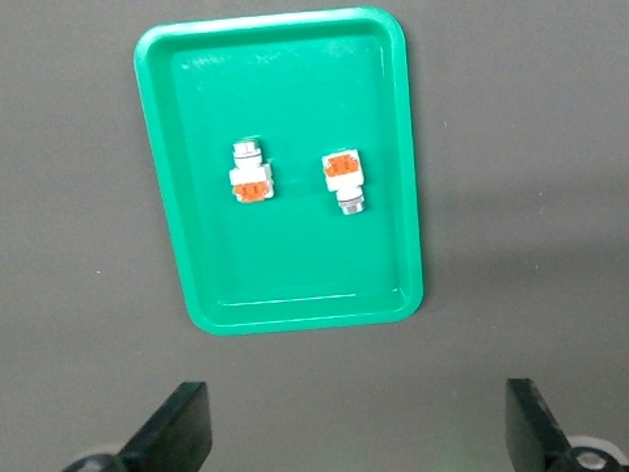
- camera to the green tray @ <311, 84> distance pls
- About 0.524 m
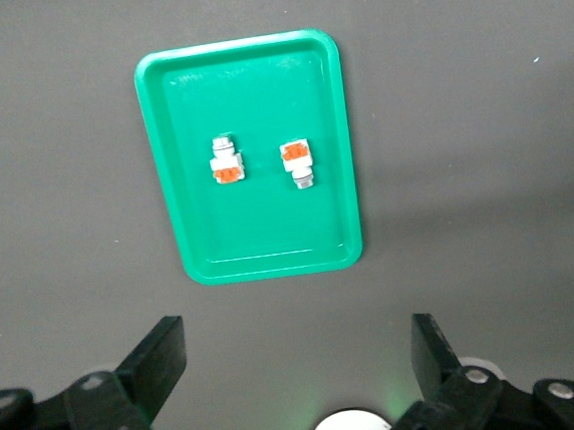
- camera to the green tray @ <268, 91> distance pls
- About 0.525 m
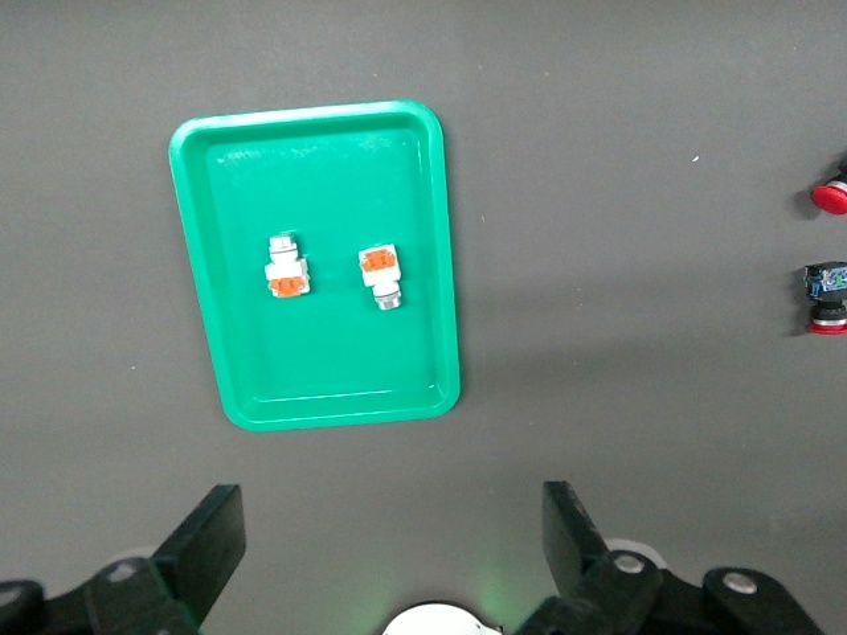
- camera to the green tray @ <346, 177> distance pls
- About 0.524 m
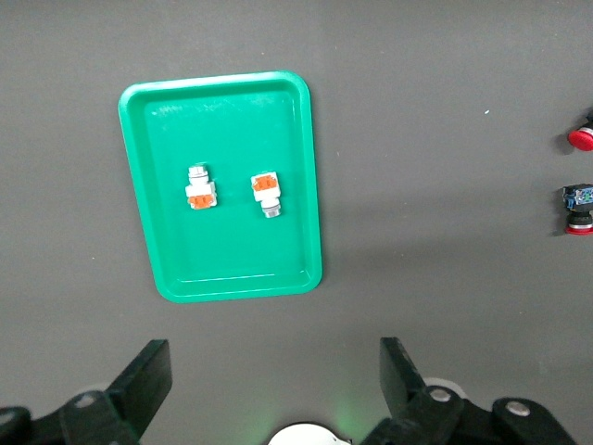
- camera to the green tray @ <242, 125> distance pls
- About 0.525 m
